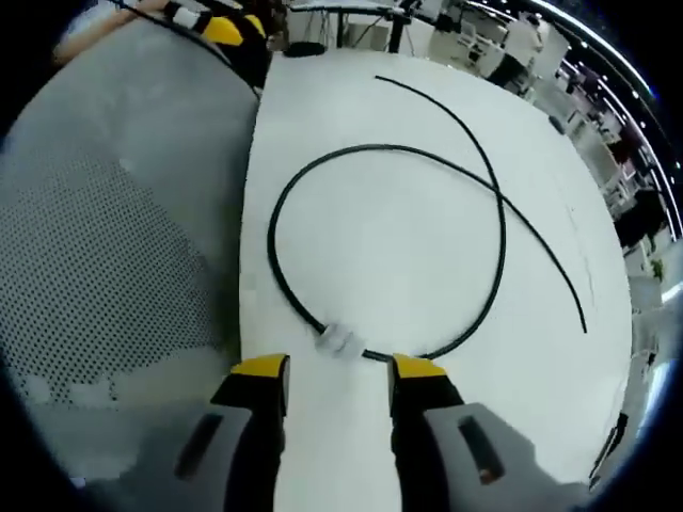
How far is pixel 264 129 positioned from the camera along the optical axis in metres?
0.244

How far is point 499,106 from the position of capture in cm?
38.2

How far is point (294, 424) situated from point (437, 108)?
0.475m

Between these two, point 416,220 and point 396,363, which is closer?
point 396,363

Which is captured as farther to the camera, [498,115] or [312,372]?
[498,115]

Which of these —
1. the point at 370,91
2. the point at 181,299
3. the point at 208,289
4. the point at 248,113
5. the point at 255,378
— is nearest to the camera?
the point at 255,378

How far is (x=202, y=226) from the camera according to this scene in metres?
0.180

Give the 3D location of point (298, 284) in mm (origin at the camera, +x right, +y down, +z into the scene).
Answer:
(-35, 21, 181)

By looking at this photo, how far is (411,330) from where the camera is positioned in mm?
176

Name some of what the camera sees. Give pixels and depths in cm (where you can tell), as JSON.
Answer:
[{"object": "white cable gland", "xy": [339, 339]}, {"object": "white worktop", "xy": [383, 244], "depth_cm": 20.0}, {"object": "black cable", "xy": [404, 147]}]

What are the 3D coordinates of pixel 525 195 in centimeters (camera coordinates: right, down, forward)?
(29.0, -10.0, 25.8)

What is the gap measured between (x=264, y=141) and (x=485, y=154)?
323 millimetres

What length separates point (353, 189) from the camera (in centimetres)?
21.9

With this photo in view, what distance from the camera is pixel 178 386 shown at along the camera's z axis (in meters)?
0.106

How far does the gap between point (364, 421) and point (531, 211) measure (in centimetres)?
35.4

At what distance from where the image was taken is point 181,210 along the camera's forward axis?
15.9 centimetres

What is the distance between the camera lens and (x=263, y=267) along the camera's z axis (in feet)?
0.599

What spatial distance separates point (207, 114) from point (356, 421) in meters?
0.344
